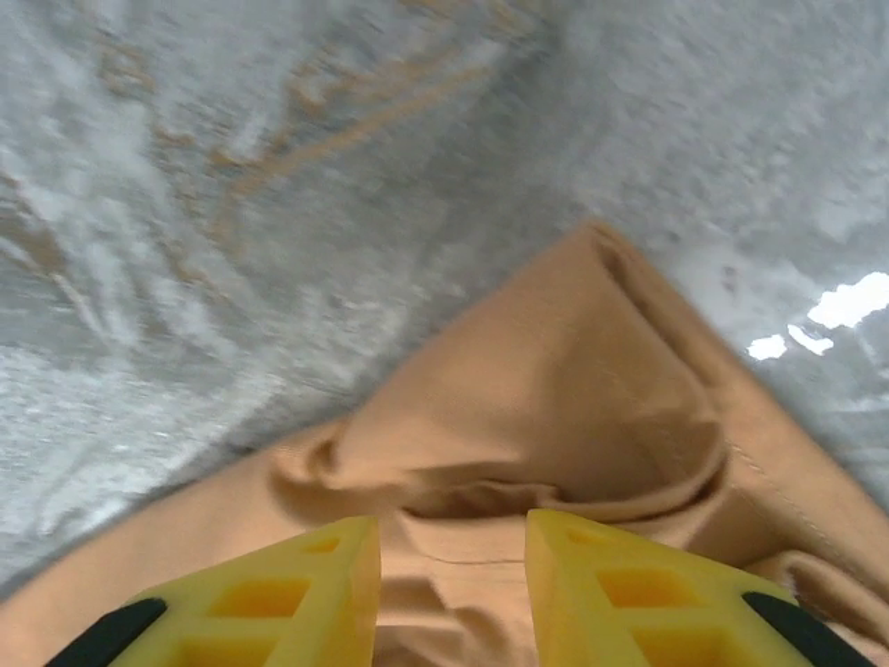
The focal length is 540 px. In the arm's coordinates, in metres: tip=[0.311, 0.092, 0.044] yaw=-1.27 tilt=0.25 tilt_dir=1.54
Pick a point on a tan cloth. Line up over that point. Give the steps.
Tan cloth: pixel (581, 395)
Going straight down, the gripper lands at: (475, 469)
Offset right in the image ≈ 0.020 m
Offset up in the image ≈ 0.018 m
Image right, in the arm's axes = (cos(yaw), sin(yaw)) = (cos(-1.27), sin(-1.27)) = (0.296, -0.955)
Image up, in the arm's axes = (-sin(yaw), cos(yaw)) = (0.955, 0.296)
Move = offset right × image right + offset up × image up = 0.020 × (0.296, -0.955) + 0.018 × (0.955, 0.296) = (0.023, -0.014) m
Goal = tip + move = (0.311, 0.092) + (0.023, -0.014) = (0.334, 0.078) m
Length of the move = √(0.023² + (-0.014)²) = 0.027 m
Lined up already (within 0.02 m)? 0.027 ≥ 0.02, so no
